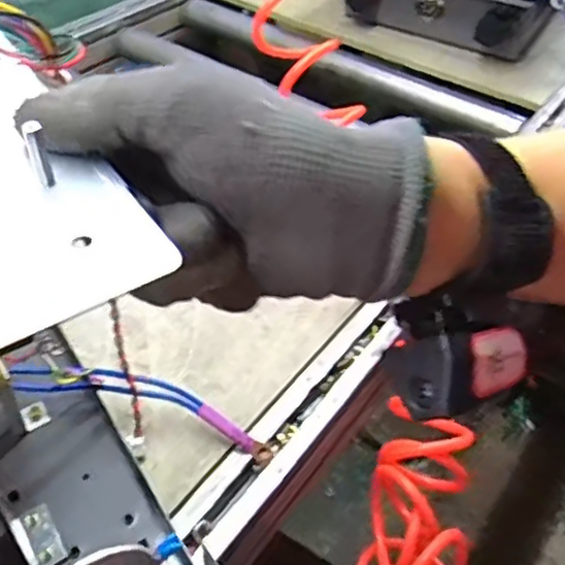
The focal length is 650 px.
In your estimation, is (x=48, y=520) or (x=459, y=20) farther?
(x=459, y=20)

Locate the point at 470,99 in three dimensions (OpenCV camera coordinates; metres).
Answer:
(0.247, -0.241, 0.827)

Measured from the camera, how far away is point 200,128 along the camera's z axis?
7.28 inches

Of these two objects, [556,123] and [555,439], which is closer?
[556,123]

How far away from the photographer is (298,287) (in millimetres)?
221

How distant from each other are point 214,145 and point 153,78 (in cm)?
2.8

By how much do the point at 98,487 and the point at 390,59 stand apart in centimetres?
69.7

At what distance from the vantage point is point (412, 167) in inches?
8.22

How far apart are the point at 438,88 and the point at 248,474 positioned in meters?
0.590

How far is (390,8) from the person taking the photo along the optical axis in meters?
0.895

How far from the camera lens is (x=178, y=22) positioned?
103.3cm

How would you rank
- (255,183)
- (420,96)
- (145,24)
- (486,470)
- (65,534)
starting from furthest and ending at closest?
(486,470) > (145,24) > (420,96) > (65,534) > (255,183)

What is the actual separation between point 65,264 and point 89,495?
0.996 feet

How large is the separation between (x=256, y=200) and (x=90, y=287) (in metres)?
0.057

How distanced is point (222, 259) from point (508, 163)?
0.114m

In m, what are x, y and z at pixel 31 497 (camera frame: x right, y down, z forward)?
(-0.159, 0.134, 0.430)

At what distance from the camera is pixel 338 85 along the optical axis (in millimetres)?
876

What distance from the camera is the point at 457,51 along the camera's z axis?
0.861m

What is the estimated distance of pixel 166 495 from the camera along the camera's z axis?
17.65 inches

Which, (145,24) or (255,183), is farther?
(145,24)

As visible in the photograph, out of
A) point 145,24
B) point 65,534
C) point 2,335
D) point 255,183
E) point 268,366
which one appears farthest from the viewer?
point 145,24

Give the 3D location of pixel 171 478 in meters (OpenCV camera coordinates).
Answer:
(-0.075, 0.130, 0.456)

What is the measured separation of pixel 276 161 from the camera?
190 mm
